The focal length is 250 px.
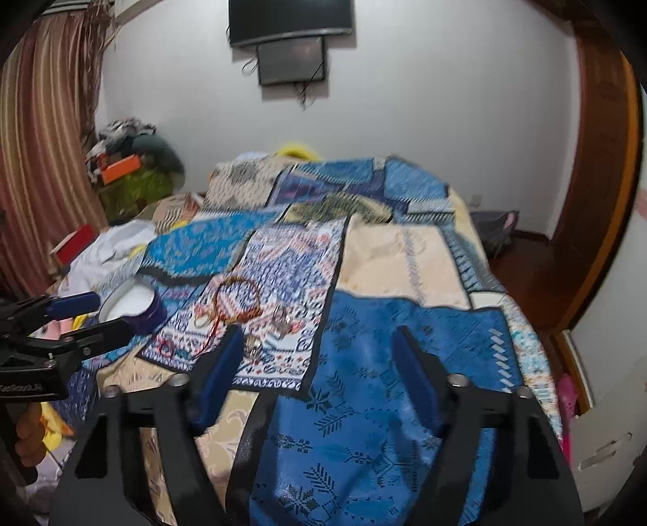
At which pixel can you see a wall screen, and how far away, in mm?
[291,61], 1050 mm

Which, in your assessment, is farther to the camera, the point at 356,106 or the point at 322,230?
the point at 356,106

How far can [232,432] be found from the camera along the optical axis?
12.8 centimetres

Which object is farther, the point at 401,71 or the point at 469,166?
the point at 469,166

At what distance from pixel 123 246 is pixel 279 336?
35.21 inches

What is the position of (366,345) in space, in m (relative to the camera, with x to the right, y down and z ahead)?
(0.044, 0.066, 0.205)

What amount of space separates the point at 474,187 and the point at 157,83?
2.416m

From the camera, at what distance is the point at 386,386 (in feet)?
0.596

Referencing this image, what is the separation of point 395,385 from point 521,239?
214.2 centimetres

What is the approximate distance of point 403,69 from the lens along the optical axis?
1.036 metres

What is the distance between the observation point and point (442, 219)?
1.804ft

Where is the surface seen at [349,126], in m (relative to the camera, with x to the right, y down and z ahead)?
(0.207, -0.855, 1.327)

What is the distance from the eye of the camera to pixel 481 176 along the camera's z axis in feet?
4.363

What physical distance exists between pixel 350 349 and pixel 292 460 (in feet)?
0.346

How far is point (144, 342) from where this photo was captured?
0.700ft

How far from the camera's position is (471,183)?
138.4cm

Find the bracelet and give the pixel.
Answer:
[237, 302]

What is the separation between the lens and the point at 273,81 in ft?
3.730

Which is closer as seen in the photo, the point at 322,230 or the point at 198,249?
the point at 322,230
